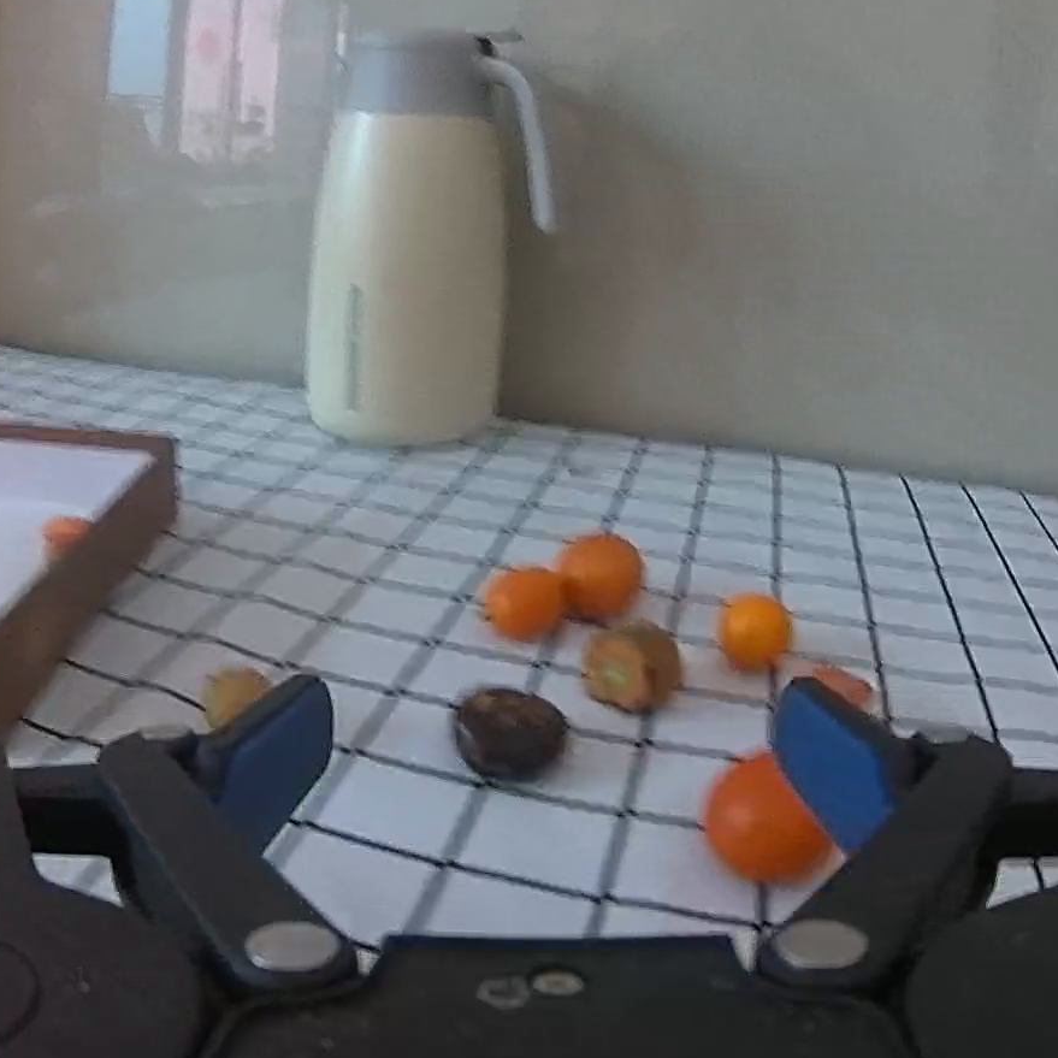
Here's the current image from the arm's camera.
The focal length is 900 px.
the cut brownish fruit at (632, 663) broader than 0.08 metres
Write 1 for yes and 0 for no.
0
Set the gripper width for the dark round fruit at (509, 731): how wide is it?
About 0.038 metres across.
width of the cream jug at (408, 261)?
About 0.129 metres, judging by the image.
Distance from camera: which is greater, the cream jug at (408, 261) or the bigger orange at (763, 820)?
The farther one is the cream jug.
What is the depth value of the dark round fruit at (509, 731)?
Depth: 0.287 metres.
